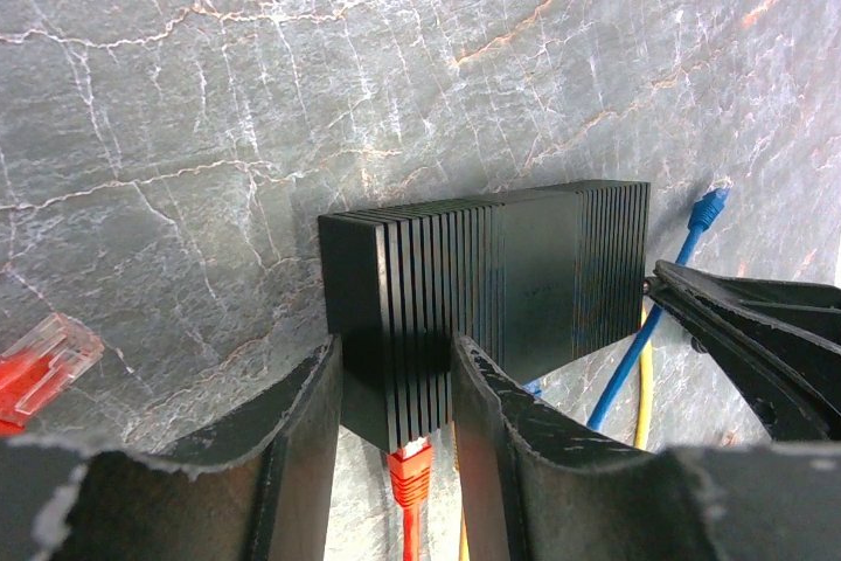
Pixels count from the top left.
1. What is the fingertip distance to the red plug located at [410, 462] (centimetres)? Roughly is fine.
approx. 4 cm
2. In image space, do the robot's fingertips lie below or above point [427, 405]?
above
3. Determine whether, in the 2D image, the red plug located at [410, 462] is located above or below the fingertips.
below
